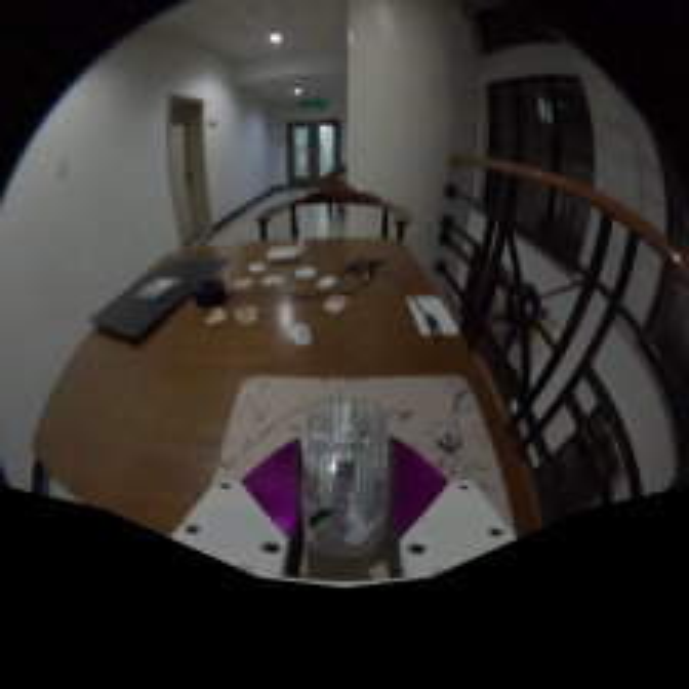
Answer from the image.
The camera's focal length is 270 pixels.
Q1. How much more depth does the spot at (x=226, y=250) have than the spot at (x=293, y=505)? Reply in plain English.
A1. The distance from the camera to the spot at (x=226, y=250) exceeds that to the spot at (x=293, y=505) by 0.54 m.

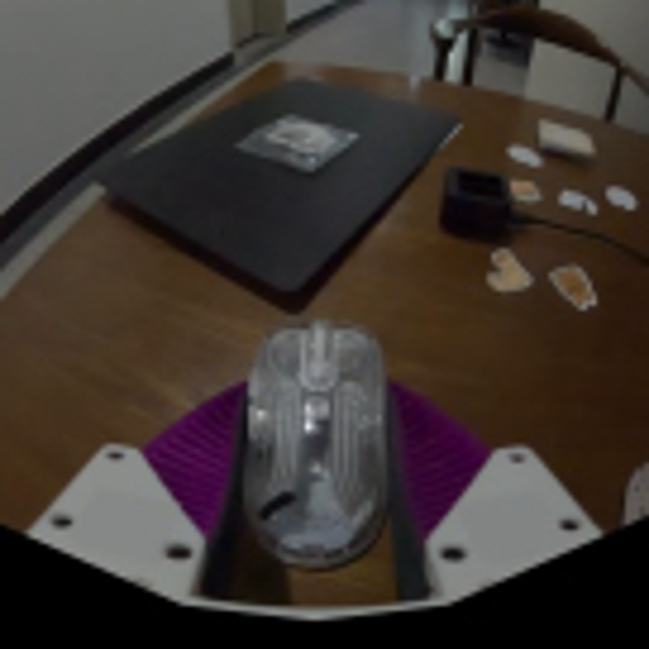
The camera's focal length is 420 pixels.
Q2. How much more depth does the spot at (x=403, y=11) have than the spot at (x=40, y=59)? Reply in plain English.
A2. The distance from the camera to the spot at (x=403, y=11) exceeds that to the spot at (x=40, y=59) by 2.79 m.

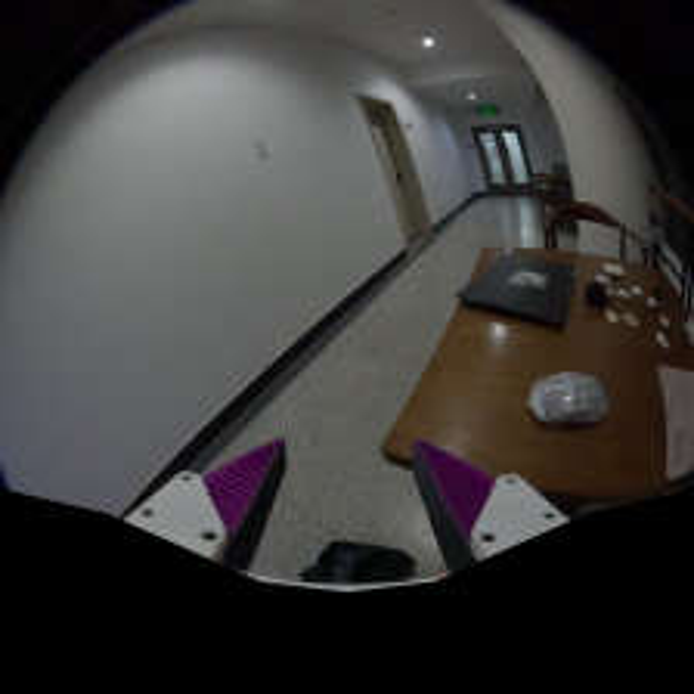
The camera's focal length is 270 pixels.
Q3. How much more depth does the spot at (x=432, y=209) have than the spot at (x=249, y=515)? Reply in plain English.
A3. The distance from the camera to the spot at (x=432, y=209) exceeds that to the spot at (x=249, y=515) by 3.58 m.

